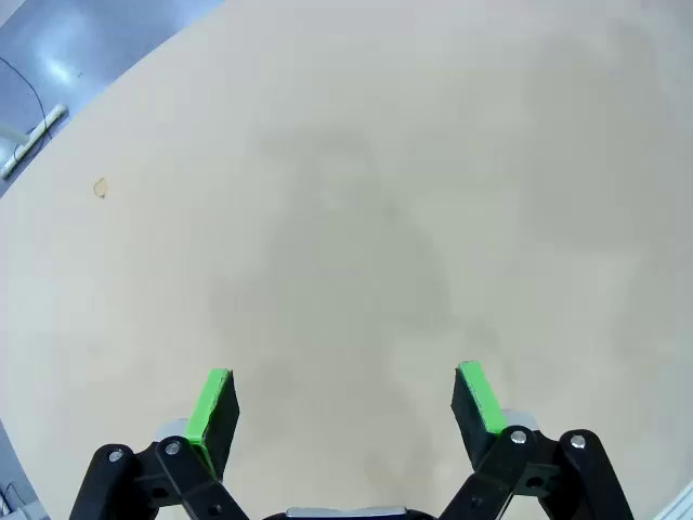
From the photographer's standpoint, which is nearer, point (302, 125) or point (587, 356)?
point (587, 356)

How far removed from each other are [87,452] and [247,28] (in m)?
0.398

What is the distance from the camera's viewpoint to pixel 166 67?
0.299 metres

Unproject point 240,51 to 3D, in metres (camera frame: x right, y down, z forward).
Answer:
(-0.087, -0.183, 0.291)

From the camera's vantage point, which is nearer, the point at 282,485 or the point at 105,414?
the point at 282,485

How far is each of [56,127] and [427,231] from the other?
1912 mm

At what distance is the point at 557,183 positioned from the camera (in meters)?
0.248

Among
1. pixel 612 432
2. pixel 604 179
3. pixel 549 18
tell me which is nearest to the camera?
pixel 612 432

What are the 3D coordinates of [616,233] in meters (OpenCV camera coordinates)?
(0.200, -0.025, 0.239)

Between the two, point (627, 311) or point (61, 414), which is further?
point (61, 414)

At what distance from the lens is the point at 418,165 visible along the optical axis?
0.261 metres

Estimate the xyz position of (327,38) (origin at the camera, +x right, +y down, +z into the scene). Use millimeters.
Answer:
(-13, -187, 283)

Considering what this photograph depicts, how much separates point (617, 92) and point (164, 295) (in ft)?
1.319

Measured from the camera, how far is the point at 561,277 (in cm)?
24.1

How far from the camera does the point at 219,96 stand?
0.941 feet

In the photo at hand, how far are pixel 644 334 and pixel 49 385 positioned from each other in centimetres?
49.8

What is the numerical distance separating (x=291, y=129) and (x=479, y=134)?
0.136m

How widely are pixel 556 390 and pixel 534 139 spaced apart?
0.587 feet

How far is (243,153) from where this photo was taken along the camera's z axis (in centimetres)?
27.7

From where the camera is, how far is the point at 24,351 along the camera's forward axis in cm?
28.4

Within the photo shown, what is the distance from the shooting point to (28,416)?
277 mm

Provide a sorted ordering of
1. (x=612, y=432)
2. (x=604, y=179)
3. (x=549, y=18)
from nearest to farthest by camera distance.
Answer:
(x=612, y=432), (x=604, y=179), (x=549, y=18)

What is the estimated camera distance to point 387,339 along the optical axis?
25.0cm
